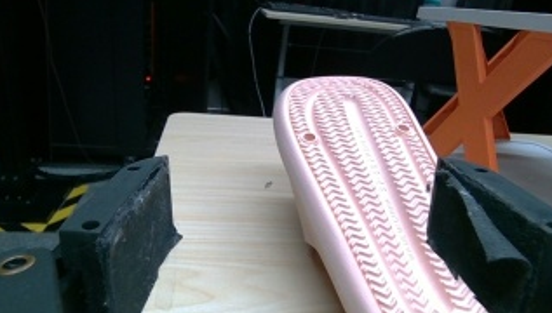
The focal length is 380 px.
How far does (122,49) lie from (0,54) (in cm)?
44.7

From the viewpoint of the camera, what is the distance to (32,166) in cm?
144.1

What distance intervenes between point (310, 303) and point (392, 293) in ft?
0.206

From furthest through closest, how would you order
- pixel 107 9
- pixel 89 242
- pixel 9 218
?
pixel 107 9 > pixel 9 218 > pixel 89 242

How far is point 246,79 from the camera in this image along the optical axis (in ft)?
7.583

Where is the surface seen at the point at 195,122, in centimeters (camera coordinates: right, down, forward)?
(-10.9, -4.6, 51.1)

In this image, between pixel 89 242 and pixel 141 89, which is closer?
pixel 89 242

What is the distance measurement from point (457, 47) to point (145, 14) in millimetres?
1458

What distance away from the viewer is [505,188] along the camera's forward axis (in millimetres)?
83

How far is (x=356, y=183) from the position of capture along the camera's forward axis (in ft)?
0.736

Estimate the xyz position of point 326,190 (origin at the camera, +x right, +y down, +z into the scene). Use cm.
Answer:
(2.9, 1.9, 21.8)

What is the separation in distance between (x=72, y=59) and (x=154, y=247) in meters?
1.701

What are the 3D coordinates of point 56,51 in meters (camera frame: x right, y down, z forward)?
(-0.881, -0.423, 1.500)

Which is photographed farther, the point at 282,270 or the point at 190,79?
the point at 190,79

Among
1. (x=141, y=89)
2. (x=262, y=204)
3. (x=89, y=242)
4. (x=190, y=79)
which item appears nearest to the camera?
(x=89, y=242)

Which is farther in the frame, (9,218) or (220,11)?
(220,11)

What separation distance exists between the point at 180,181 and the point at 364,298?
0.222m

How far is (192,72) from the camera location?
185.7cm

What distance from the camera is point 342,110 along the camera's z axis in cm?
27.7

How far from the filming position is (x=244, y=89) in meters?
2.344

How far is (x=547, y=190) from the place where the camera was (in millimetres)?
397

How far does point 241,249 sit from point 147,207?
0.615 ft

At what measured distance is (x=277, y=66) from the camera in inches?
83.57
